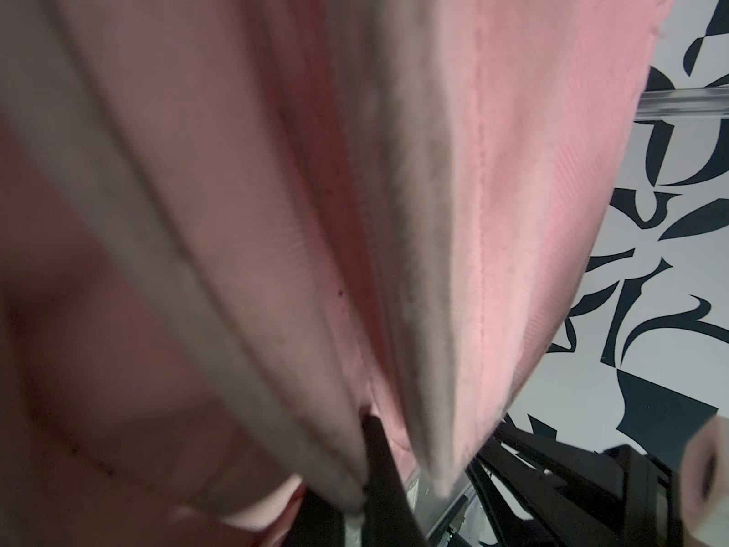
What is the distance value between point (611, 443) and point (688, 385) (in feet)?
0.54

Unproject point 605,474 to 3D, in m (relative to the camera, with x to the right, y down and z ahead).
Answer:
(0.113, 0.089, 0.154)

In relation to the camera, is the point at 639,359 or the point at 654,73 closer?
the point at 654,73

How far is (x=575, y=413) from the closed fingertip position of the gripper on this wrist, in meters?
0.77

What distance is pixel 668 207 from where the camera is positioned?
0.60 metres

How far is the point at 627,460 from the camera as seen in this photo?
0.16 meters

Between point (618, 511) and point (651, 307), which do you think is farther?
point (651, 307)

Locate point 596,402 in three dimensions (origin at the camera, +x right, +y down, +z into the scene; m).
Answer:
(0.467, 0.243, 0.657)

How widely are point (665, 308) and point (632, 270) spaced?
0.08m

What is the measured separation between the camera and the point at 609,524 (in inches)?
5.54

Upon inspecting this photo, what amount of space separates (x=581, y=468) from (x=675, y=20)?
23.62 inches

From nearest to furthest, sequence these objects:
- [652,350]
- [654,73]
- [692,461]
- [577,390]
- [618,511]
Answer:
[692,461] < [618,511] < [654,73] < [652,350] < [577,390]

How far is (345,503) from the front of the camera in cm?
6.5

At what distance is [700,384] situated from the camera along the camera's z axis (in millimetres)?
570

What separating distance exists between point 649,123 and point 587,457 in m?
0.72

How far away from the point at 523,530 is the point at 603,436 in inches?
25.79

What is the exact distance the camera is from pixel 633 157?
2.056 feet

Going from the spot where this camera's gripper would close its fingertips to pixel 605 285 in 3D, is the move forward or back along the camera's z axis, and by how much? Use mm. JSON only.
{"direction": "forward", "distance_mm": 555}

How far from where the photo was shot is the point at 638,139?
2.042 ft

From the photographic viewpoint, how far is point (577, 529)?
0.14 metres

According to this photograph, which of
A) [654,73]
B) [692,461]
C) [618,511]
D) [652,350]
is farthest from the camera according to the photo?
[652,350]

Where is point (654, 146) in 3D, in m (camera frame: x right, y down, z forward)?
(0.551, -0.229, 0.609)

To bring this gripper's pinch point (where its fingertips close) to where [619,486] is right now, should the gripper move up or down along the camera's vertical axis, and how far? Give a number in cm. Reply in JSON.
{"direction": "down", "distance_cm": 4.3}

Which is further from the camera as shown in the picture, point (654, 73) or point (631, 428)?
point (631, 428)

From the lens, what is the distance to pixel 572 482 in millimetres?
157

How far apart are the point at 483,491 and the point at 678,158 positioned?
2.396 ft

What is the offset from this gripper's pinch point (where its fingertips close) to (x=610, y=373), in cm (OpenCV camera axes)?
(49.2, 13.7, 54.8)
